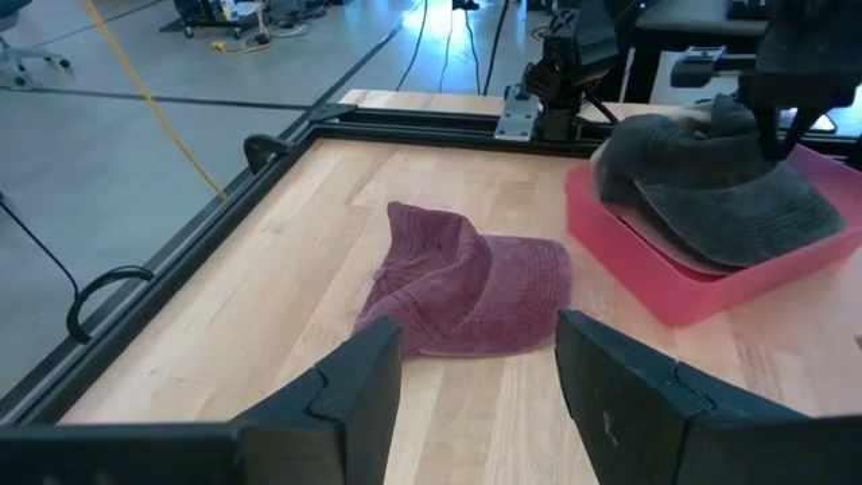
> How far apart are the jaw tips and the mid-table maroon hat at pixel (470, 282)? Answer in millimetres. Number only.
265
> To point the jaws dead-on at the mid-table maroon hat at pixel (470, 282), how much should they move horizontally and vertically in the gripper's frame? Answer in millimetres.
right by 20, down by 100
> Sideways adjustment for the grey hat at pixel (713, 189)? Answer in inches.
right by 9.5
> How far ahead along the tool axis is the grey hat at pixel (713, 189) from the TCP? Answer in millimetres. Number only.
290
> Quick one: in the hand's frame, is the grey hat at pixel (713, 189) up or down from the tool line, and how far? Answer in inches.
down by 1.1
